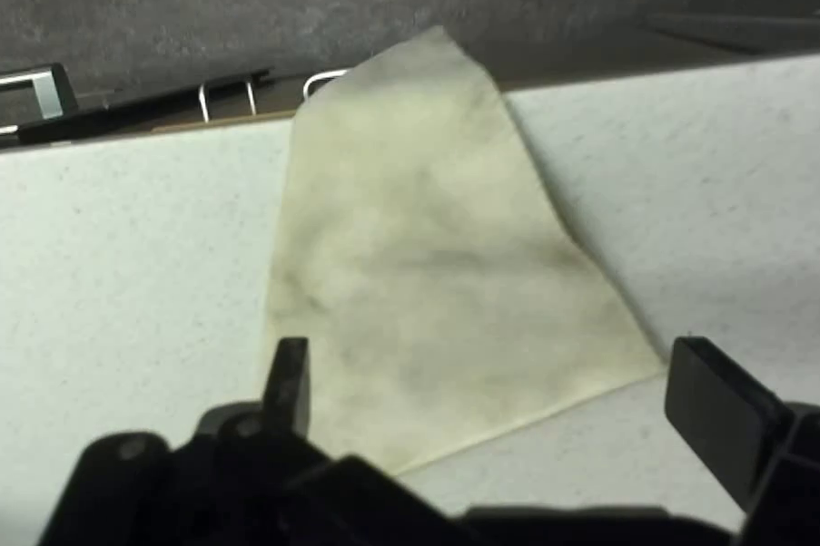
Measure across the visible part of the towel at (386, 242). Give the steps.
True span ≈ 20.4 cm
Edges: (303, 104), (502, 433)
Span in the image = √((502 − 303)² + (433 − 104)²) = 385 px
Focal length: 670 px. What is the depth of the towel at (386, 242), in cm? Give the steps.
Distance from the camera = focal length × true span ÷ span in the image = 670 × 20.4 ÷ 385 = 35.5 cm
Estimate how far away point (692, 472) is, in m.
0.345
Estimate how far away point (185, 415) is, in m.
0.427
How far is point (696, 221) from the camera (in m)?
0.301
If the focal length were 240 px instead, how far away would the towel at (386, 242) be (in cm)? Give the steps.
Distance from the camera = focal length × true span ÷ span in the image = 240 × 20.4 ÷ 385 = 12.7 cm
